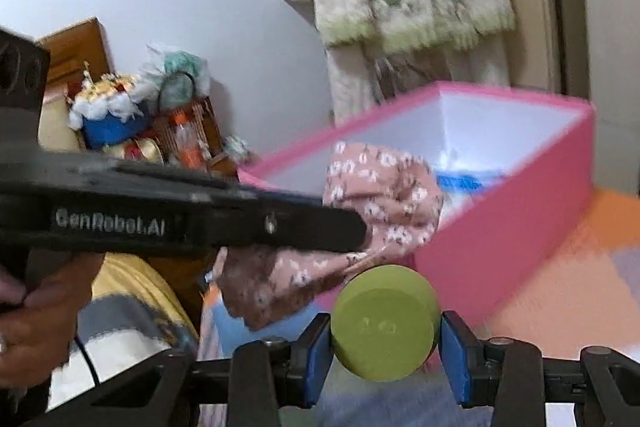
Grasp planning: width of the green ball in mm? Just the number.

34

